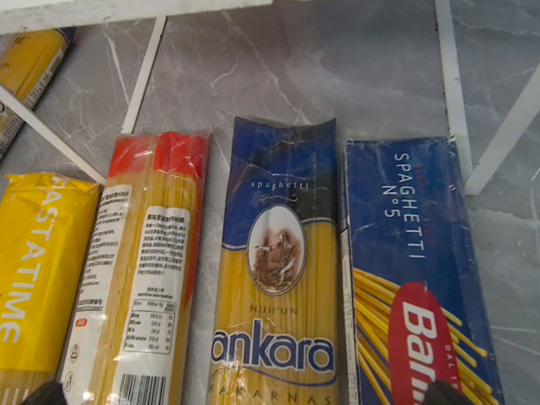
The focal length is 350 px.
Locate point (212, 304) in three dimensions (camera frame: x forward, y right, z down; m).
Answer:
(0.253, -0.043, 0.069)

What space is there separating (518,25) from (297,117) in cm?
19.6

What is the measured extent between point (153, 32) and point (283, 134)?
0.221 meters

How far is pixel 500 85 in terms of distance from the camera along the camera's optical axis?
0.931ft

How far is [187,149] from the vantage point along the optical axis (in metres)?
0.278

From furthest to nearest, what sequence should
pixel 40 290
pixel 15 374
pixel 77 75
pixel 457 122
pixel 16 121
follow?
pixel 77 75 → pixel 16 121 → pixel 457 122 → pixel 40 290 → pixel 15 374

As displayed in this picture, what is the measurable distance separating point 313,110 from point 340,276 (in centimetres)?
14.2

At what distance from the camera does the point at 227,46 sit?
1.166 feet

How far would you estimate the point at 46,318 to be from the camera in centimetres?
24.3

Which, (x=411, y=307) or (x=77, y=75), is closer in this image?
(x=411, y=307)

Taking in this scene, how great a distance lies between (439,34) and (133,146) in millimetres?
277

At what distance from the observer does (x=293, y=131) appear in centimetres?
26.5

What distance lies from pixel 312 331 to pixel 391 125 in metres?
0.166

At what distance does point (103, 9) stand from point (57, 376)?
232 millimetres

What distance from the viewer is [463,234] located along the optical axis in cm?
21.3

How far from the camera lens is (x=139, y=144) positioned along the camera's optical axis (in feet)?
0.929

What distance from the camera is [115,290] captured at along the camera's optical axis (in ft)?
0.761

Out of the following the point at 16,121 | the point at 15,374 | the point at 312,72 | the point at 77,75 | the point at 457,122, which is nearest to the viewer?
the point at 15,374

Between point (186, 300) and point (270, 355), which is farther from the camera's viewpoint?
point (186, 300)

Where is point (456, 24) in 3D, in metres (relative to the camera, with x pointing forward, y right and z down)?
(0.316, 0.162, -0.145)

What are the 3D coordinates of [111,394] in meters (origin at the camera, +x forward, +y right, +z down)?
(0.206, -0.096, 0.108)

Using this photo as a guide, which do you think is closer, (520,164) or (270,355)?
(270,355)

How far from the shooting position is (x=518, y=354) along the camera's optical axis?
0.210m
